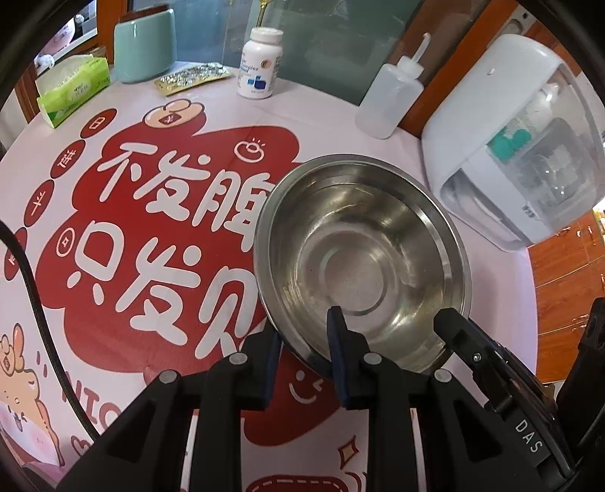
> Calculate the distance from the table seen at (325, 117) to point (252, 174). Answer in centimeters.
About 15.3 centimeters apart.
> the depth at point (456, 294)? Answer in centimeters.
Close to 13.8 centimeters.
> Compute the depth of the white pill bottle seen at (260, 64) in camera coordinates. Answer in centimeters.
It's about 20.8 centimeters away.
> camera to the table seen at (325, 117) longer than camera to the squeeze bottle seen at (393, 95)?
yes
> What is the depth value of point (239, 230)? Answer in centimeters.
Depth: 18.8 centimeters.
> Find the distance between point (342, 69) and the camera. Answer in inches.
11.5 inches or so.
